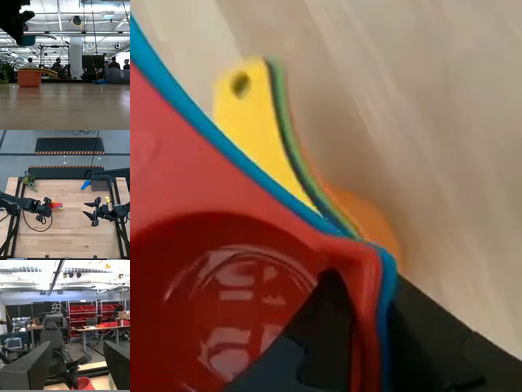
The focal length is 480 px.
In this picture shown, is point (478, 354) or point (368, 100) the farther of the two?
point (368, 100)

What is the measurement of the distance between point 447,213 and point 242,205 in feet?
0.526

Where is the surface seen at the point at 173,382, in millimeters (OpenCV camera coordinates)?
(-34, 42, 105)

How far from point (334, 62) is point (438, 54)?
0.054 m

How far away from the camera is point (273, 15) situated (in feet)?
0.876

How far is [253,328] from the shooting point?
0.107 m

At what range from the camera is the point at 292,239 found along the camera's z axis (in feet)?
0.311

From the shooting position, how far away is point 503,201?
8.76 inches

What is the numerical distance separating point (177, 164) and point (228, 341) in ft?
0.138

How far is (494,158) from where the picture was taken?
223mm

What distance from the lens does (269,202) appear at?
0.092 metres

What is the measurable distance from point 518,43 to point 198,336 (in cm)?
18.8

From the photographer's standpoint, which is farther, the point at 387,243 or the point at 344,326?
the point at 387,243

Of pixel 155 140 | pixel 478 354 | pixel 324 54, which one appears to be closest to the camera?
pixel 478 354

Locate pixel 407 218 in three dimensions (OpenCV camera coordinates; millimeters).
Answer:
(41, 12, 242)

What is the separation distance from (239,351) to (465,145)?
16.0 cm

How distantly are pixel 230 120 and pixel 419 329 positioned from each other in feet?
0.547

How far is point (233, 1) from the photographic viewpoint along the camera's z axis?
0.911 feet

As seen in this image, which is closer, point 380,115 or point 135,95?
point 135,95

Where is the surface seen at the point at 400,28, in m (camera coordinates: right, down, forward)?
(0.036, -0.082, 0.238)

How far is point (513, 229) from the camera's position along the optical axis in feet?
0.726

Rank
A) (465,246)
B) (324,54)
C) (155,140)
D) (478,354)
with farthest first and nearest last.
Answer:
(324,54) > (465,246) > (155,140) > (478,354)

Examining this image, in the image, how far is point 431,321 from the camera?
0.078m
